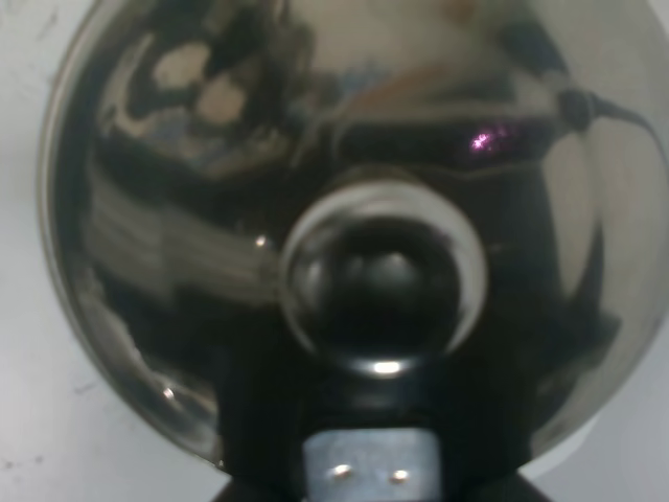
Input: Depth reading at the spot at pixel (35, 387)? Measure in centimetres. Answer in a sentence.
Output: From the viewpoint of this photo, the spot at pixel (35, 387) is 23.0 cm away.
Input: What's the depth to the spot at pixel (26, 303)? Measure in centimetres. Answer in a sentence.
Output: Relative to the camera, the spot at pixel (26, 303) sits at a depth of 20.4 cm.
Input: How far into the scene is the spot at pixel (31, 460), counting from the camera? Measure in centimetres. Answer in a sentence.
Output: The range from the camera to the spot at pixel (31, 460) is 25.5 cm.
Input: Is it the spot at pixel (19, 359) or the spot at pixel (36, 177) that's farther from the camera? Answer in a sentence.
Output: From the camera's viewpoint, the farther of the spot at pixel (19, 359) and the spot at pixel (36, 177) is the spot at pixel (19, 359).
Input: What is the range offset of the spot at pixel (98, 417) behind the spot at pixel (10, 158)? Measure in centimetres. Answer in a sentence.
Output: Relative to the spot at pixel (10, 158), the spot at pixel (98, 417) is further back by 9.0 cm.
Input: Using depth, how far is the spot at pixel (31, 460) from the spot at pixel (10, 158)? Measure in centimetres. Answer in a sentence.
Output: Going straight from the spot at pixel (31, 460) to the spot at pixel (10, 158) covers 14.2 cm.
